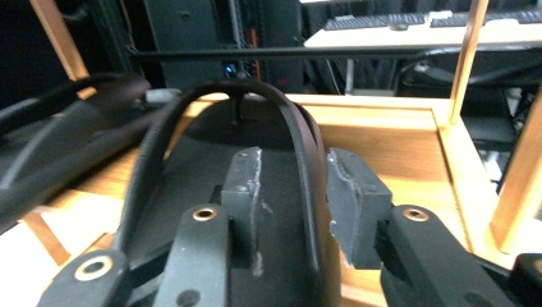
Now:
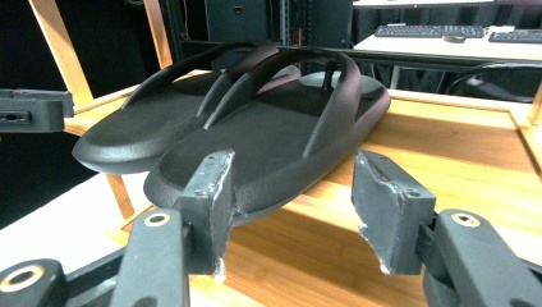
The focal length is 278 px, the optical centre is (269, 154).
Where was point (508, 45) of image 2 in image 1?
[447, 29]
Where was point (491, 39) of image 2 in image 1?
[431, 25]
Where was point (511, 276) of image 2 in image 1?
on the gripper
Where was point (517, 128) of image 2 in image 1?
[437, 129]
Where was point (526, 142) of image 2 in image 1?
[442, 145]
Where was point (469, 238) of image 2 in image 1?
on the gripper
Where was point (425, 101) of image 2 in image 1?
[353, 106]
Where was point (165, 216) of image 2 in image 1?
on the gripper
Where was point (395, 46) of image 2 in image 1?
[344, 40]
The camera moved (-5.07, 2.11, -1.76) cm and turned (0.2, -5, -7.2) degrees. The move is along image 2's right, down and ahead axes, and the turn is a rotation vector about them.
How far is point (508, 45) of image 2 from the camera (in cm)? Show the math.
In image 1: (447, 29)
Lens distortion: small
Corrected for the turn = (447, 29) rotated by (-0.2, 5, 7.2) degrees = (499, 48)
Parallax in x = 499 − 508 = -9 px, too small to triangulate
Estimated depth ≈ 100.6 cm
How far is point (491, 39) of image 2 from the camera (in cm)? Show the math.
In image 1: (431, 25)
Lens distortion: small
Corrected for the turn = (431, 25) rotated by (-0.2, 5, 7.2) degrees = (481, 43)
Parallax in x = 481 − 491 = -10 px
Pixels from centre = 481 − 269 = 212 px
Depth = (focal length × move right − pixels from centre × move ahead) / parallax = (278 × (-5.07) − 212 × (-1.76)) / (-10) = (-1409.46 − (-373.12)) / (-10) = -1036.34 / (-10) = 103.6 cm
